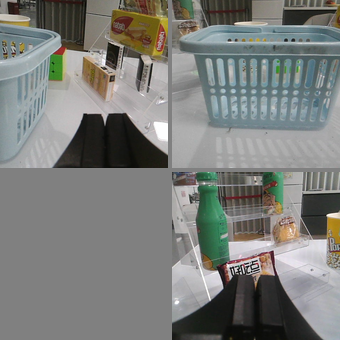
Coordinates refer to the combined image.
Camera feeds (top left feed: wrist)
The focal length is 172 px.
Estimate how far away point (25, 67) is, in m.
0.212
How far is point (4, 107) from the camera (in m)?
0.230
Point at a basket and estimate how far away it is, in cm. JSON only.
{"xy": [33, 41], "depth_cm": 37.3}
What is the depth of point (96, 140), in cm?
8.5
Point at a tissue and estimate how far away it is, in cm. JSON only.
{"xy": [144, 73], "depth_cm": 38.8}
